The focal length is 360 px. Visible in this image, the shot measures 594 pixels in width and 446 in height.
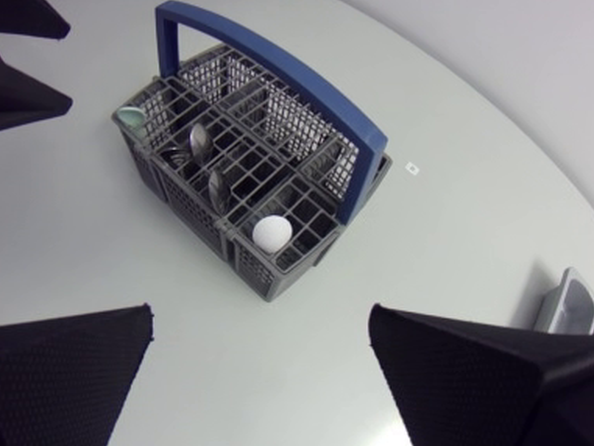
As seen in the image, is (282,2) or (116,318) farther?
(282,2)

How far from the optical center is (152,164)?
0.912 feet

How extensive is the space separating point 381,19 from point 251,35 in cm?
51.9

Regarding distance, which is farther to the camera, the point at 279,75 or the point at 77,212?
the point at 77,212

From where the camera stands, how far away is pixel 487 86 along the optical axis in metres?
0.554

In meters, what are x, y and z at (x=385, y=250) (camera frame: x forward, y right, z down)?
(0.404, 0.104, 0.032)

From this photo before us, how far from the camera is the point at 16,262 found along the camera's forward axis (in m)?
0.322

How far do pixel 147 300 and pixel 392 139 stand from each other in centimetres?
37.3

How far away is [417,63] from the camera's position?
558 mm

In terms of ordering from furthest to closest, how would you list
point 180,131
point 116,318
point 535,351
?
1. point 180,131
2. point 116,318
3. point 535,351

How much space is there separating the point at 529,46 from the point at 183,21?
0.536 meters

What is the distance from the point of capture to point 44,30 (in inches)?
6.19

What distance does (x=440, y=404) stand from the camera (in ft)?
0.218

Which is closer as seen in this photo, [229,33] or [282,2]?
[229,33]

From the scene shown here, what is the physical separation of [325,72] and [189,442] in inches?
20.37

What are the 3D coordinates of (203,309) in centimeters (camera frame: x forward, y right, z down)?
(34.5, -9.4, 8.9)

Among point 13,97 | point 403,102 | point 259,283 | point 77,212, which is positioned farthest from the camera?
point 403,102

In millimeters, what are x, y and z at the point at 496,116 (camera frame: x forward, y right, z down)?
(543, 361, -189)

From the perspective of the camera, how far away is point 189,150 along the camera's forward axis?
276 millimetres

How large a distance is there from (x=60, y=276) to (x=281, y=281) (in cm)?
25.7

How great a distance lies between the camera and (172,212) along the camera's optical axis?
0.380 meters

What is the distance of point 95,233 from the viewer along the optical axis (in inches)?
14.00

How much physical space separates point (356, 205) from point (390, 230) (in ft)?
0.591
